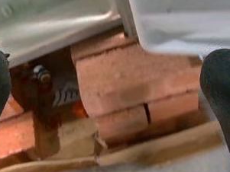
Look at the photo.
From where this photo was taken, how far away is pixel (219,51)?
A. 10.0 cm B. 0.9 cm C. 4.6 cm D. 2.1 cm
A. 10.0 cm
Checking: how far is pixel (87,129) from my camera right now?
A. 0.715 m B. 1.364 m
A. 0.715 m
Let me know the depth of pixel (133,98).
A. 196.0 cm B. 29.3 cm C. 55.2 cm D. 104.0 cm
C. 55.2 cm
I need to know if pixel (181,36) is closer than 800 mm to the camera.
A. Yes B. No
A. Yes
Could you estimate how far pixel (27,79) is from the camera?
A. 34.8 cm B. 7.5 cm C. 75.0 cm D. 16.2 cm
C. 75.0 cm
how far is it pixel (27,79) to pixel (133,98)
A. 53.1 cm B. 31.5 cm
B. 31.5 cm
